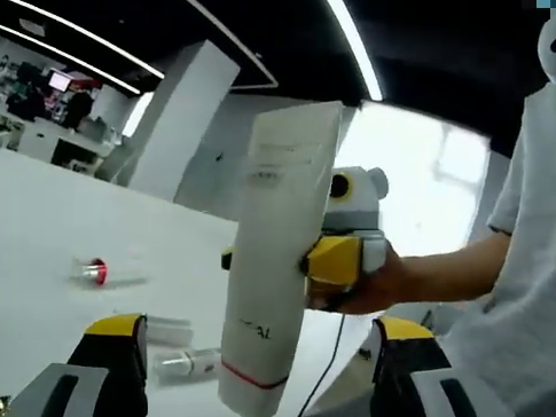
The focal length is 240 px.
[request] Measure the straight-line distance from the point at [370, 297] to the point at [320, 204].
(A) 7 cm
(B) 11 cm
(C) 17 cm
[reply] (C) 17 cm
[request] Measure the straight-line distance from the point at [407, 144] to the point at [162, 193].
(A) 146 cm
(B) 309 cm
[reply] (B) 309 cm
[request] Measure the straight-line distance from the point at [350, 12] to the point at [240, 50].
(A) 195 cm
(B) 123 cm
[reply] (A) 195 cm
